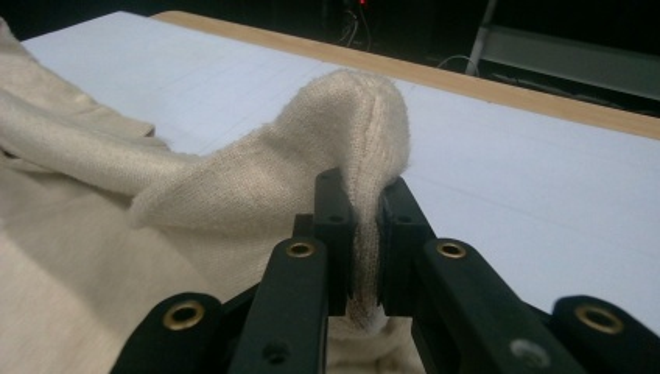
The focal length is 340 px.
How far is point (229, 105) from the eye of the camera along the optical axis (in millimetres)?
335

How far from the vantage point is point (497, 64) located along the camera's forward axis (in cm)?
148.5

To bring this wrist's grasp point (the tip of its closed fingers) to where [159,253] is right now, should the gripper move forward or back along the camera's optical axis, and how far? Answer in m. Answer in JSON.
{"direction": "forward", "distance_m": 0.081}

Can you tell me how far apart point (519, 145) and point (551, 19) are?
1383 millimetres

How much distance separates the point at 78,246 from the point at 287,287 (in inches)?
7.80

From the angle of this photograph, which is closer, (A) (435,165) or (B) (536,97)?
(A) (435,165)

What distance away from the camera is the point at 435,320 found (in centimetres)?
6.9

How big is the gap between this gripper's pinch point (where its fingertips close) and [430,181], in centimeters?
16.6

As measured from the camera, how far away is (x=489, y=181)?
10.42 inches

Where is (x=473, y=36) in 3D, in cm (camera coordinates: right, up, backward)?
(62.6, 65.0, -145.6)

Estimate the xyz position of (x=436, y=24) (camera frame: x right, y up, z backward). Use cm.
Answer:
(47.7, 72.3, -149.7)

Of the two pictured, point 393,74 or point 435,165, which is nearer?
point 435,165

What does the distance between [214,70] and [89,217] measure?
24.7 cm

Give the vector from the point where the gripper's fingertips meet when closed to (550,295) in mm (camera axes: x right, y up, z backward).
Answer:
(119, -56, -81)

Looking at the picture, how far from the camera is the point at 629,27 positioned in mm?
1231

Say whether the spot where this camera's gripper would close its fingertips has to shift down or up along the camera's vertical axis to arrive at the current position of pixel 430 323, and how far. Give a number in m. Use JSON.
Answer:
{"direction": "down", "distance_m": 0.022}

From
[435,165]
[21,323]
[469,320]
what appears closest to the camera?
[469,320]

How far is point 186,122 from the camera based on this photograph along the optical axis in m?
0.312

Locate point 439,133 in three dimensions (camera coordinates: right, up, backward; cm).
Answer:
(10.2, 4.9, -31.2)

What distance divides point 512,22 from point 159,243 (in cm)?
161.8

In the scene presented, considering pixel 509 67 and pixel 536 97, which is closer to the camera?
pixel 536 97

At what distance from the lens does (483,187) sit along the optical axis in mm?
260

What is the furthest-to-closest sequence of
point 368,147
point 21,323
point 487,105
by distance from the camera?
point 487,105
point 21,323
point 368,147

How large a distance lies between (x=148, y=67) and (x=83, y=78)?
0.228 feet

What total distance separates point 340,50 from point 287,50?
0.077m

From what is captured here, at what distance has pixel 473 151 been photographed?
292 mm

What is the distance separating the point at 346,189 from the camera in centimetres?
9.5
